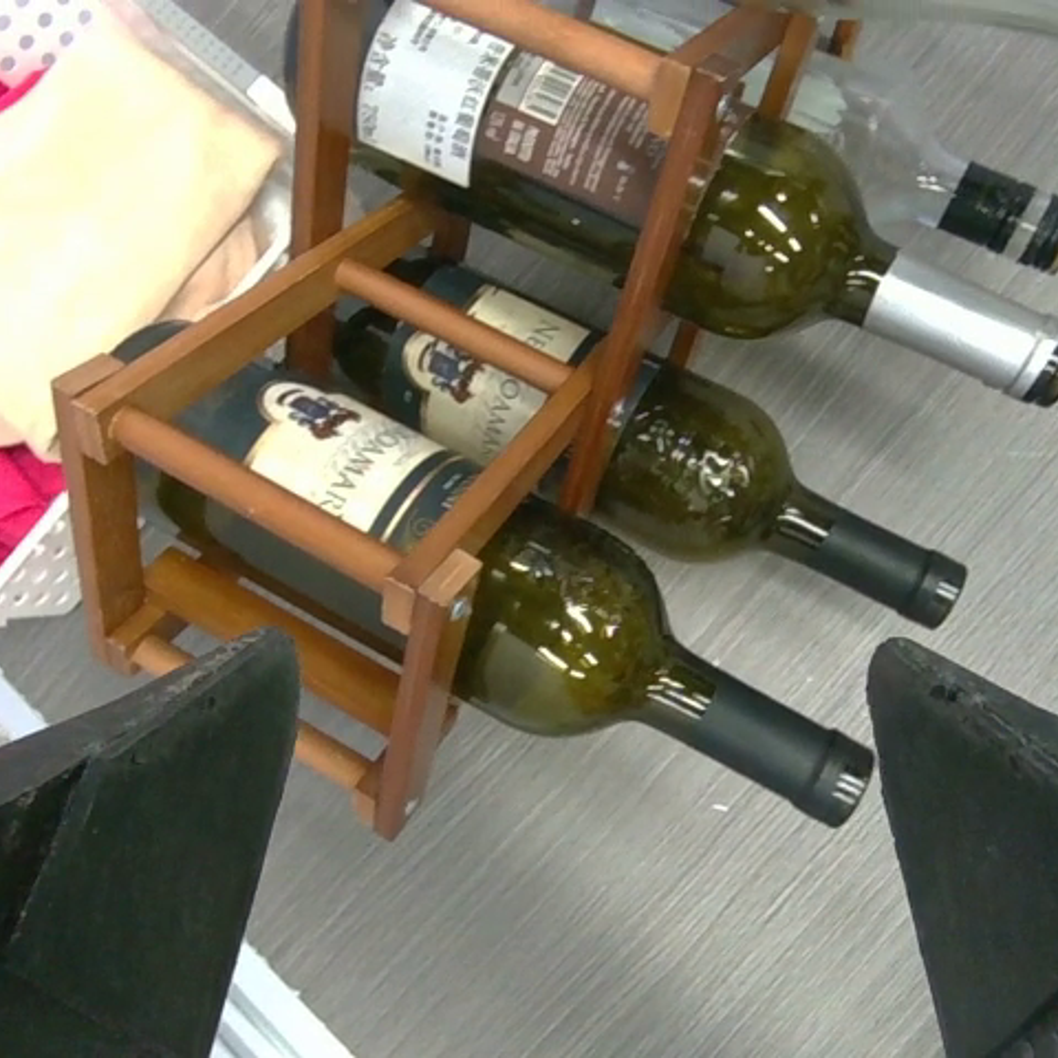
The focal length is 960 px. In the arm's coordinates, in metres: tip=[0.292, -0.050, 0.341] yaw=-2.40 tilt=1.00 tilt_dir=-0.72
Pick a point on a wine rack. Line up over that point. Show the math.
Wine rack: pixel (150, 607)
Going straight down, the gripper lands at: (669, 647)
Gap right in the picture ≈ -0.186 m
Gap up in the picture ≈ 0.014 m
Picture right, in the arm's axes = (cos(yaw), sin(yaw)) = (cos(-2.40), sin(-2.40)) = (-0.737, -0.675)
Picture up, in the arm's axes = (-sin(yaw), cos(yaw)) = (0.675, -0.737)
Move = gap right · picture right + gap up · picture up = -0.186 · (-0.737, -0.675) + 0.014 · (0.675, -0.737) = (0.147, 0.115) m
Target = tip + move = (0.292, -0.050) + (0.147, 0.115) = (0.439, 0.065) m
Length of the move = √(0.147² + 0.115²) = 0.187 m
Lined up to begin with (within 0.02 m)? 0.187 ≥ 0.02, so no
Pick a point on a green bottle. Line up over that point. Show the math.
Green bottle: pixel (578, 666)
Going straight down, the gripper lands at: (669, 647)
Gap right in the picture ≈ -0.027 m
Gap up in the picture ≈ -0.006 m
Picture right, in the arm's axes = (cos(yaw), sin(yaw)) = (cos(-2.40), sin(-2.40)) = (-0.737, -0.675)
Picture up, in the arm's axes = (-sin(yaw), cos(yaw)) = (0.675, -0.737)
Move = gap right · picture right + gap up · picture up = -0.027 · (-0.737, -0.675) + (-0.006) · (0.675, -0.737) = (0.016, 0.023) m
Target = tip + move = (0.292, -0.050) + (0.016, 0.023) = (0.308, -0.027) m
Length of the move = √(0.016² + 0.023²) = 0.028 m
Lined up to begin with (within 0.02 m)? 0.028 ≥ 0.02, so no
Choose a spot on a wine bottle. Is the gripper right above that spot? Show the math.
Wine bottle: pixel (702, 494)
Going straight down, the gripper lands at: (669, 647)
Gap right in the picture ≈ 0.009 m
Gap up in the picture ≈ 0.058 m
Picture right, in the arm's axes = (cos(yaw), sin(yaw)) = (cos(-2.40), sin(-2.40)) = (-0.737, -0.675)
Picture up, in the arm's axes = (-sin(yaw), cos(yaw)) = (0.675, -0.737)
Move = gap right · picture right + gap up · picture up = 0.009 · (-0.737, -0.675) + 0.058 · (0.675, -0.737) = (0.033, -0.049) m
Target = tip + move = (0.292, -0.050) + (0.033, -0.049) = (0.325, -0.099) m
Length of the move = √(0.033² + (-0.049)²) = 0.059 m
Lined up (within 0.02 m)? 0.059 ≥ 0.02, so no
